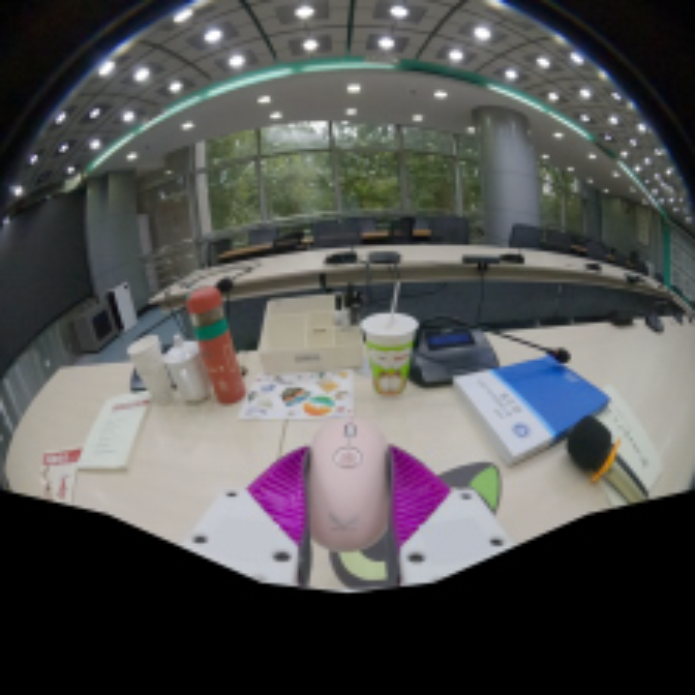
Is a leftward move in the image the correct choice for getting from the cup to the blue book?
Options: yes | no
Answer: no
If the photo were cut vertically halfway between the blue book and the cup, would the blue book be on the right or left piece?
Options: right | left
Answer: right
